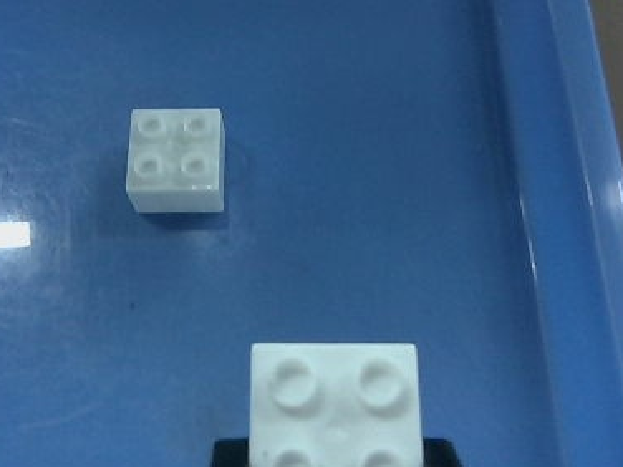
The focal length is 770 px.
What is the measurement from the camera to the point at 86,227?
0.275 metres

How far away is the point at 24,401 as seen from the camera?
25.3cm

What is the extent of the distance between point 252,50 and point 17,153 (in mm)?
99

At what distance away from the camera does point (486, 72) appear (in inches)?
11.91

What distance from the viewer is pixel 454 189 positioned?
28.4 centimetres

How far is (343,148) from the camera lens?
0.950 ft

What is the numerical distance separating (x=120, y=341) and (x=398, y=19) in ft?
0.547

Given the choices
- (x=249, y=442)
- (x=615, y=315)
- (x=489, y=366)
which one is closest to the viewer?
(x=249, y=442)

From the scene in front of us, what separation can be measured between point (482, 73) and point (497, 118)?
0.80 inches

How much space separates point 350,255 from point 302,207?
0.082 feet

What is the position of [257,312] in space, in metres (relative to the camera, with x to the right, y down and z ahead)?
(-0.019, 0.027, 0.266)

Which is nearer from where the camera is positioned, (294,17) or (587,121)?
(587,121)

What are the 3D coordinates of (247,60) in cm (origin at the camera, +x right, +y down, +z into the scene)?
(-2.5, -6.9, 30.2)

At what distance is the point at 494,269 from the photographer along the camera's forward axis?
0.898ft

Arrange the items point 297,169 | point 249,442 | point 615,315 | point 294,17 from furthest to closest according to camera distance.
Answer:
1. point 294,17
2. point 297,169
3. point 615,315
4. point 249,442

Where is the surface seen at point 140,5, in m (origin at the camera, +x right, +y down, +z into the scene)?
(-0.070, -0.093, 0.311)

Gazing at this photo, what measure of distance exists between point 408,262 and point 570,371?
0.208ft

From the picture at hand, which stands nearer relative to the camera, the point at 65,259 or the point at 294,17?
the point at 65,259

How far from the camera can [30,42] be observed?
11.95 inches

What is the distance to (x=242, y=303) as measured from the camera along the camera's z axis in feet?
0.875

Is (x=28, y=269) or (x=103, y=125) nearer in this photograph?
(x=28, y=269)

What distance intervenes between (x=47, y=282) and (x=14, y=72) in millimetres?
90

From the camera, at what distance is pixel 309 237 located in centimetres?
27.6
